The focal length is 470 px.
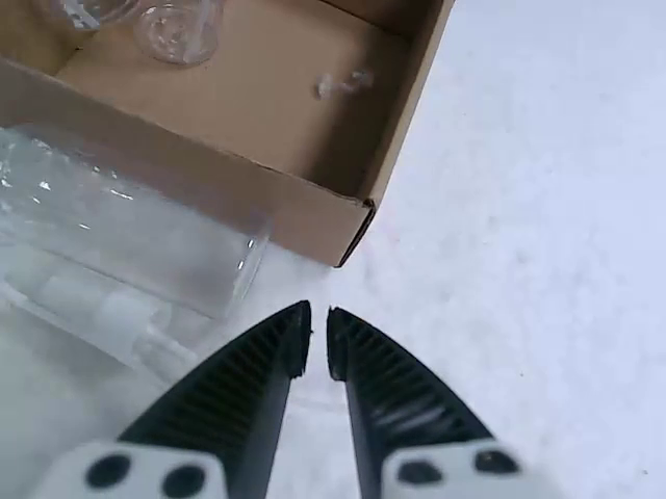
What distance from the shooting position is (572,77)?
0.300m

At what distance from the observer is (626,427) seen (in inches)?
8.26

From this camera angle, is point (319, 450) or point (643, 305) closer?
point (319, 450)

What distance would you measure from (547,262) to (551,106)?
107 mm

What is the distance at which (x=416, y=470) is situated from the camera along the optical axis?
0.246 feet

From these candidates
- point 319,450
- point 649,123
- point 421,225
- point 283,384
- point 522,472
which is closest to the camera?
point 522,472

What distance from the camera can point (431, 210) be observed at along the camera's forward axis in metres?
0.231

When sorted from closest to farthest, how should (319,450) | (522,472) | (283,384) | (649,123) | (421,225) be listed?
(522,472), (283,384), (319,450), (421,225), (649,123)

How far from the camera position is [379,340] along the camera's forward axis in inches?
4.61

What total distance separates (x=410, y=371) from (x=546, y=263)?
158 mm

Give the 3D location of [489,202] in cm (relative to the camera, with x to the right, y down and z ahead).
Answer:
(7.5, -2.5, 24.2)

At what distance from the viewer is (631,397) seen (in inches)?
8.51

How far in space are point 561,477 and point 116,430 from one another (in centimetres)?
17.4

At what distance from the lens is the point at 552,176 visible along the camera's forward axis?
0.260 metres

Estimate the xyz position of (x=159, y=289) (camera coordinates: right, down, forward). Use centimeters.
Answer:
(-7.2, 1.6, 18.4)

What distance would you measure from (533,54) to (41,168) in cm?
28.2

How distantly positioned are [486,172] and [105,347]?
19.6cm

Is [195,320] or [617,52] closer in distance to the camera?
[195,320]

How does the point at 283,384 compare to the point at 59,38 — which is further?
the point at 59,38

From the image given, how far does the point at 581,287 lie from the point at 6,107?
0.860 feet

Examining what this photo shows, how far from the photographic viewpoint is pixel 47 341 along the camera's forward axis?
0.168 meters

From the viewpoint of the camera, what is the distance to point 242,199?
0.582 ft

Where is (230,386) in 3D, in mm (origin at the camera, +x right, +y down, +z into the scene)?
(-24, 29, 99)
